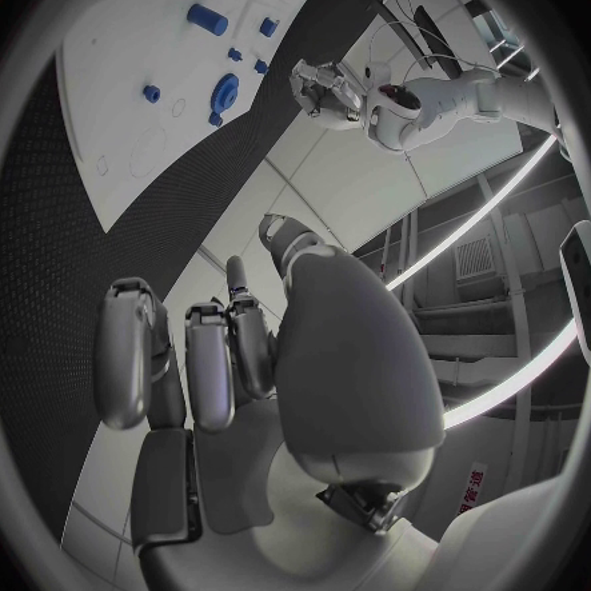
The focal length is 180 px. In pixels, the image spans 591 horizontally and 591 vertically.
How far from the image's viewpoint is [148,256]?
34.2cm

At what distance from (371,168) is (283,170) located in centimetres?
75.6

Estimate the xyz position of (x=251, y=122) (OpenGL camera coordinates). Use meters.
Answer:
(-0.126, 0.414, -0.430)

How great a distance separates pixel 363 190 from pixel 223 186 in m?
1.272

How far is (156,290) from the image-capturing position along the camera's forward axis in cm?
51.2

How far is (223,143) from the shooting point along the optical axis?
0.374m

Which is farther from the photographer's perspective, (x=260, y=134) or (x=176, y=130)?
(x=260, y=134)

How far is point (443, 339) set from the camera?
5.815 feet

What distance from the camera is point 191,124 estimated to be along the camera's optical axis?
20.6cm

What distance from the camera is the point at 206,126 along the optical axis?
245 mm

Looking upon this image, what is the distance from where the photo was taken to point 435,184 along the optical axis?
4.042 feet

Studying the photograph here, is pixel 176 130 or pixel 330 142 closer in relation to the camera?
pixel 176 130

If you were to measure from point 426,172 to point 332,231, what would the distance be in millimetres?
998

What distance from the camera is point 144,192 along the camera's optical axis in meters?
0.207

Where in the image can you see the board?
(130, 43)

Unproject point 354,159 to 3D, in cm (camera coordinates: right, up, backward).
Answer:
(51.0, 92.7, -133.2)

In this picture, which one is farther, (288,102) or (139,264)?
(288,102)

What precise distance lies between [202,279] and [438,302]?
3.183 meters
